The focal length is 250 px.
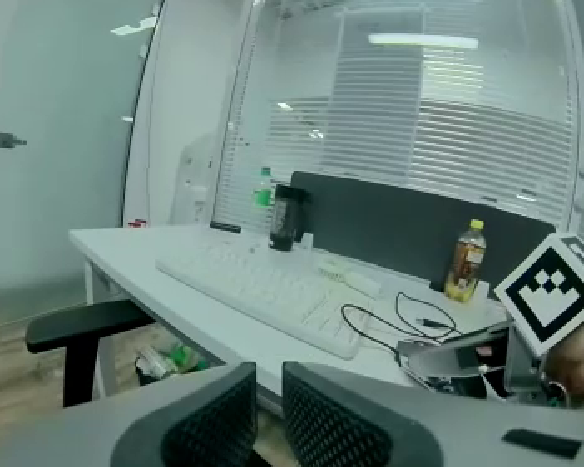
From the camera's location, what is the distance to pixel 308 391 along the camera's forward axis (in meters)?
0.09

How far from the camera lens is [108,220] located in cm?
142.0

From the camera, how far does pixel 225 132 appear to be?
1.01 metres

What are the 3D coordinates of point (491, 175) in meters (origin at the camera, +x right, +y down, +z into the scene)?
(0.580, -0.172, 0.627)

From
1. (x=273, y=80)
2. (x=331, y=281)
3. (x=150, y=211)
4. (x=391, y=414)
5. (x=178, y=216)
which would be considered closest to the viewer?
(x=391, y=414)

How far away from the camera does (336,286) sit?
0.52 metres

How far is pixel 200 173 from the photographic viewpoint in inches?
80.86

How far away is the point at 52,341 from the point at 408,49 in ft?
3.94

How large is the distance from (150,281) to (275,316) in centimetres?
21.6

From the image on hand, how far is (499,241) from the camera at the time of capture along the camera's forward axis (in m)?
0.57

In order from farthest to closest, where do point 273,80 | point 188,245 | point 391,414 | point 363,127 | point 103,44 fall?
point 103,44, point 273,80, point 363,127, point 188,245, point 391,414

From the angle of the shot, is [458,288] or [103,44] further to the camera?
[103,44]

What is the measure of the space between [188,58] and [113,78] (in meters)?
0.67

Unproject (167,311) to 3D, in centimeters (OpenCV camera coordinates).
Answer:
(-16.5, 10.4, 30.0)

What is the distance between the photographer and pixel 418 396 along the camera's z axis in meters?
0.07

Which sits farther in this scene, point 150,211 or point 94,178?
point 150,211

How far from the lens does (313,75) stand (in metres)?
0.88

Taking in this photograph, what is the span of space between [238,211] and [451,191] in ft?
2.59

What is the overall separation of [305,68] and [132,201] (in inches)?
56.67

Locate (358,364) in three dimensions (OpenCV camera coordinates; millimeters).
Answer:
(78, 150, 265)

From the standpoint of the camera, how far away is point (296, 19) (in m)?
0.91

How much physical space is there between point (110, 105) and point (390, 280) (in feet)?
5.82
